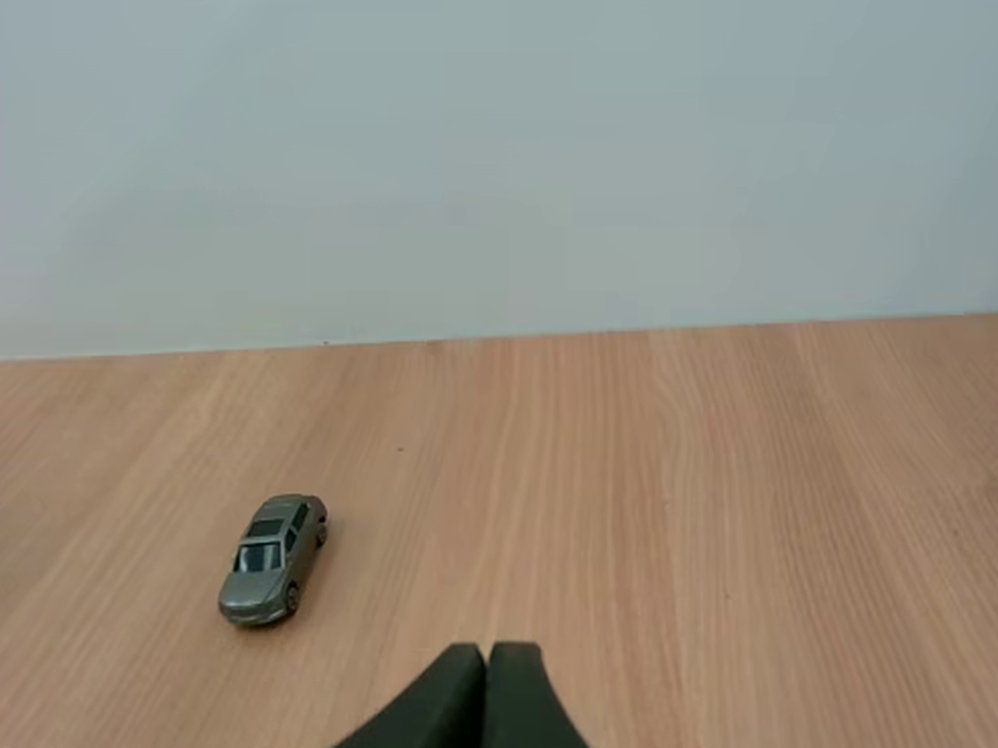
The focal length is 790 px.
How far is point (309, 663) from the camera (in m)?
0.283
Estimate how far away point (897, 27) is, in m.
0.382
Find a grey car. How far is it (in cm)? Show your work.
Location: (285, 533)
Opposite edges: (238, 544), (307, 574)
Span in pixels = sqrt((307 - 238)^2 + (574 - 544)^2) = 75 px
Real span: about 2.9 cm
Distance = focal length * real span / span in pixels = 790 * 2.9 / 75 = 30.5 cm
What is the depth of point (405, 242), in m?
0.453
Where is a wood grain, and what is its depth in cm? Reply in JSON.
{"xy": [868, 586], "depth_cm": 29.5}
